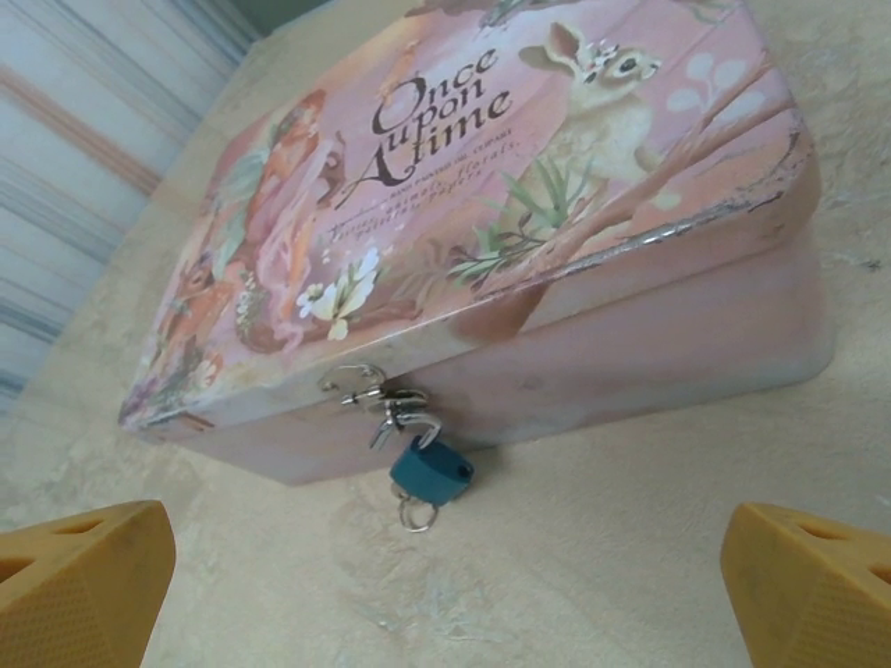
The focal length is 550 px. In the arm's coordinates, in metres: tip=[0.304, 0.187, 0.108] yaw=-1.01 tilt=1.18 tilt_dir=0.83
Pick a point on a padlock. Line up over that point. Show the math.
Padlock: at (432, 472)
Spot straight below the gripper: (629, 612)
Error right in the image: about -0.053 m
Error up in the image: about 0.046 m
Image right, in the arm's axes = (cos(yaw), sin(yaw)) = (cos(-1.01), sin(-1.01)) = (0.532, -0.847)
Image up, in the arm's axes = (-sin(yaw), cos(yaw)) = (0.847, 0.532)
Move = error right * image right + error up * image up = -0.053 * (0.532, -0.847) + 0.046 * (0.847, 0.532) = (0.011, 0.069) m
Goal = tip + move = (0.304, 0.187) + (0.011, 0.069) = (0.315, 0.256) m
Length of the move = sqrt(0.011^2 + 0.069^2) = 0.070 m
Lined up before the move (within 0.02 m)? 0.070 >= 0.02, so no
